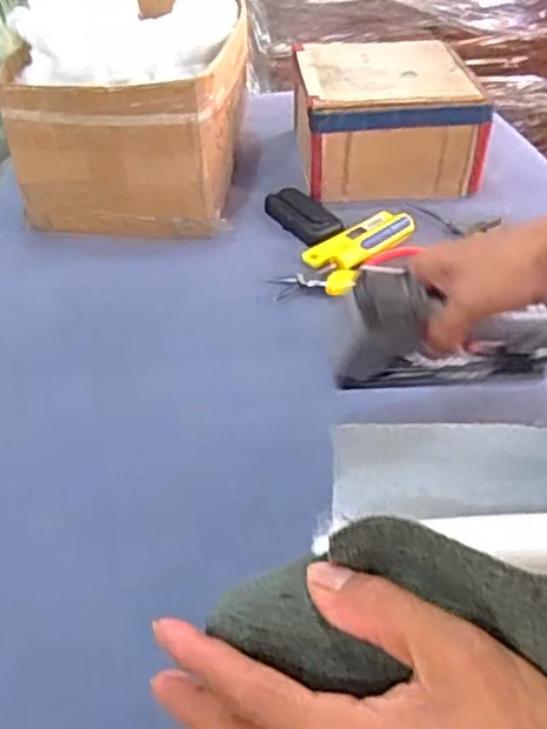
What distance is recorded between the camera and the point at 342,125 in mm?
816

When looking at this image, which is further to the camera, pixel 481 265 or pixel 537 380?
pixel 537 380

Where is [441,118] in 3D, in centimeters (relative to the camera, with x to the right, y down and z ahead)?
(19.5, -28.7, 81.8)

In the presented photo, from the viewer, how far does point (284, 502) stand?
1.812 ft

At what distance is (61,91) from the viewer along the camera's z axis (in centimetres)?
69.5

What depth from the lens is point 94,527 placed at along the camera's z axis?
0.54m

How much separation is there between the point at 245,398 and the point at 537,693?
1.304 ft

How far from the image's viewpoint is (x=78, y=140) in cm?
75.8

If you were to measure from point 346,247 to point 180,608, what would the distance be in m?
0.43

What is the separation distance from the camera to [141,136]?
0.74 meters

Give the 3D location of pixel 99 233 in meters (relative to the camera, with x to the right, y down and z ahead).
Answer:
(-0.211, -0.159, 0.844)

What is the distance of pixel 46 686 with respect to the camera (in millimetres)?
474

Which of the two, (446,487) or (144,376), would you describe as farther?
(144,376)

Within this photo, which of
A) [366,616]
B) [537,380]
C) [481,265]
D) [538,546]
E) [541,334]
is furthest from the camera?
[537,380]

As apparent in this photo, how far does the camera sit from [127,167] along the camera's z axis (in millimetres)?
777

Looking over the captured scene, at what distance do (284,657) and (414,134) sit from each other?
2.192ft

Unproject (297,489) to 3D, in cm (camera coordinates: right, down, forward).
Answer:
(1.6, 8.8, 55.8)

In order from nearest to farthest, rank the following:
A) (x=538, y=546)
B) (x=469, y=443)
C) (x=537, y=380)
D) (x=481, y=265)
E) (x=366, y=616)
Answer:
(x=366, y=616), (x=538, y=546), (x=469, y=443), (x=481, y=265), (x=537, y=380)

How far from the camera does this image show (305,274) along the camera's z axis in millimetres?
758

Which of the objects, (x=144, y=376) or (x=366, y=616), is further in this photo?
(x=144, y=376)

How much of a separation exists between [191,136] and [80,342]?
0.814 feet

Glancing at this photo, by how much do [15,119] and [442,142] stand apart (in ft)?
1.63

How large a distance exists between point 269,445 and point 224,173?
36.4 centimetres
